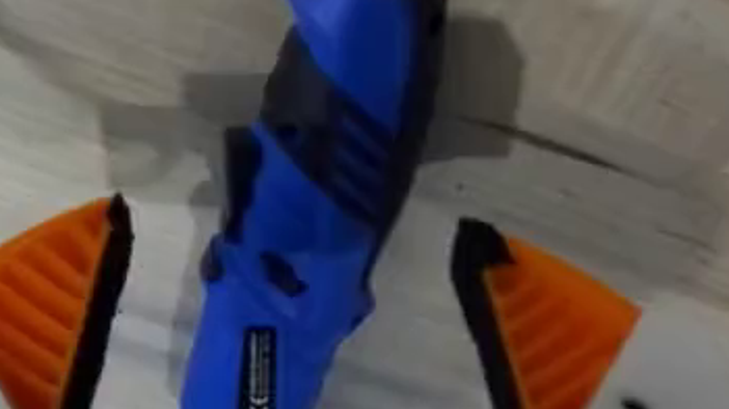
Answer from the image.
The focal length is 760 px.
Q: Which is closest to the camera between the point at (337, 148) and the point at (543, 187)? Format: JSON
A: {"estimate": "point at (337, 148)"}
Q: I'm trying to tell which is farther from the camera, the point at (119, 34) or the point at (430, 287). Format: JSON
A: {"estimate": "point at (430, 287)"}
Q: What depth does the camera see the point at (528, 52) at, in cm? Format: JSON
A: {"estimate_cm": 22.5}
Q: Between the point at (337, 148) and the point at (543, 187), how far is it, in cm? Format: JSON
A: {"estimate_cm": 8.3}
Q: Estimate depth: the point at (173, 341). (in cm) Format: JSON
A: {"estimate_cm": 28.2}
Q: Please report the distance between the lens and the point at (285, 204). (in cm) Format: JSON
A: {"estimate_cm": 20.8}
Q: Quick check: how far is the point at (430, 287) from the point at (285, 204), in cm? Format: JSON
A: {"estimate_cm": 8.3}
